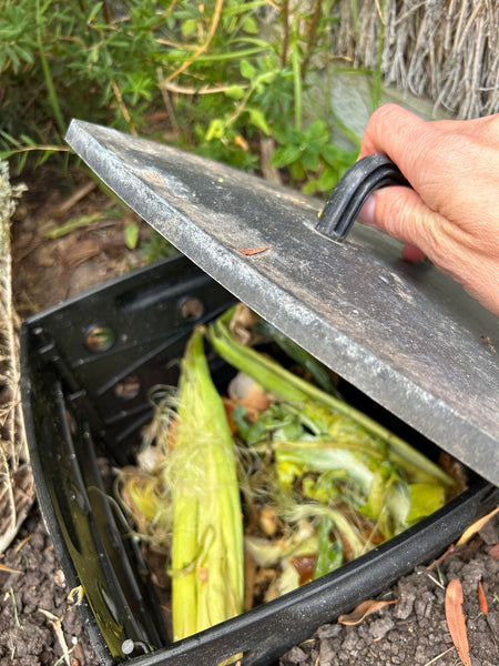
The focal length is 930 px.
Is the plastic handle seen at (x=356, y=193) more distant from the camera than 0.8 metres?
Answer:
no
The surface at (x=446, y=466) vs the surface at (x=460, y=201), which is nearer the lens?
Answer:
the surface at (x=460, y=201)
Give the depth of the surface at (x=104, y=72) relative to the camera. I need it in meters.
Answer:
0.762 metres
For this image, is the surface at (x=495, y=159) less than 0.2 metres away from the camera?
Answer:
no
The plastic handle seen at (x=356, y=193) is how far from the surface at (x=460, y=201)? I need it in meters.
Answer:
0.065 metres
